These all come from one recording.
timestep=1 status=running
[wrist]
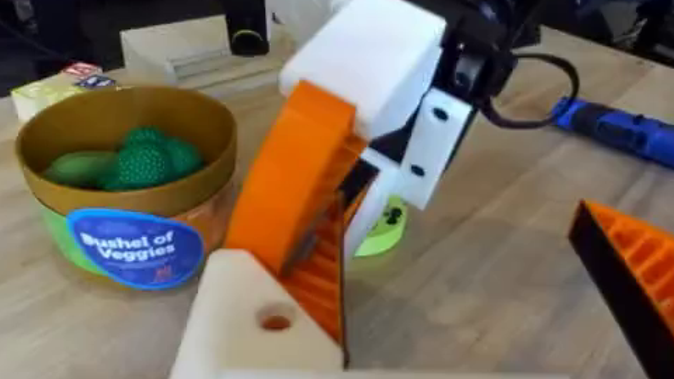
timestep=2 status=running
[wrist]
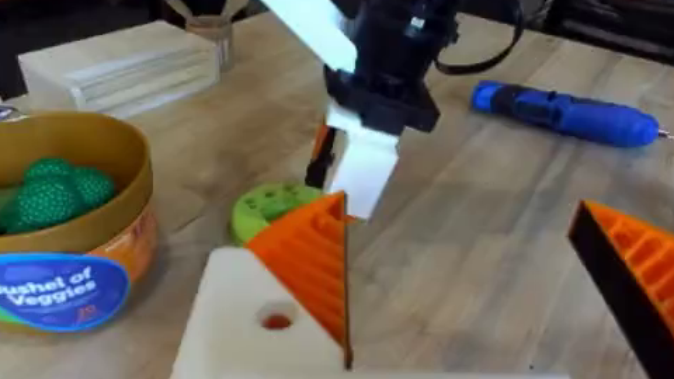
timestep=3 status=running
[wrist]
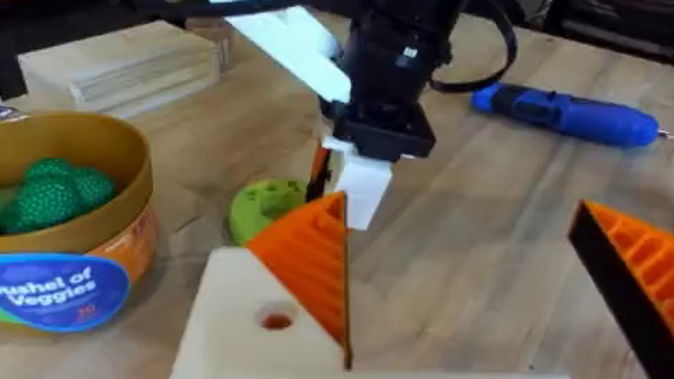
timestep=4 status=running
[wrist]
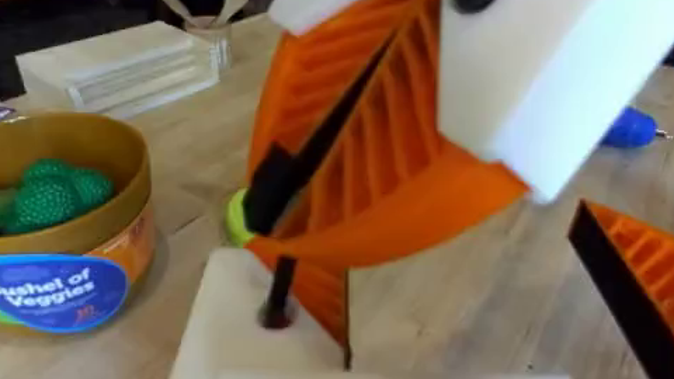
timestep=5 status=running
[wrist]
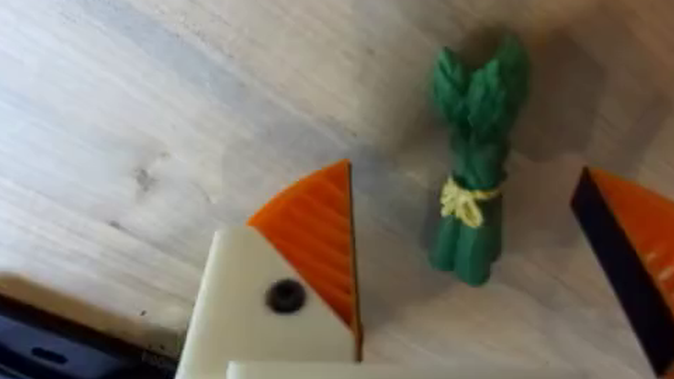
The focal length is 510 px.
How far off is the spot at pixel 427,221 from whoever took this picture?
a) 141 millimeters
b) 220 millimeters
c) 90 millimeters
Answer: b) 220 millimeters
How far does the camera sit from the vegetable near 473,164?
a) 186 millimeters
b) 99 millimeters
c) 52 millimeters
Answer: a) 186 millimeters
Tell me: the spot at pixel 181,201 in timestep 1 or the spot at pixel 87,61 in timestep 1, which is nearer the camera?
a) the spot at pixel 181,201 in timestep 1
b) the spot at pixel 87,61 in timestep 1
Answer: a) the spot at pixel 181,201 in timestep 1
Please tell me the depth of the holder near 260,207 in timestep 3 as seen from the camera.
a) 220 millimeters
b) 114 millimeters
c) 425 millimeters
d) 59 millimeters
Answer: c) 425 millimeters
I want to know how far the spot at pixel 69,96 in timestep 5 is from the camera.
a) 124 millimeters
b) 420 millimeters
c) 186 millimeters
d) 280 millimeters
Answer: c) 186 millimeters
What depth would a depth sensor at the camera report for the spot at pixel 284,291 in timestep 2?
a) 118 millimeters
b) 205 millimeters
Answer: a) 118 millimeters
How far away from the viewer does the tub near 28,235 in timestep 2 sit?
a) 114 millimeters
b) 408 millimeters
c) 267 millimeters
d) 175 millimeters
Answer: c) 267 millimeters
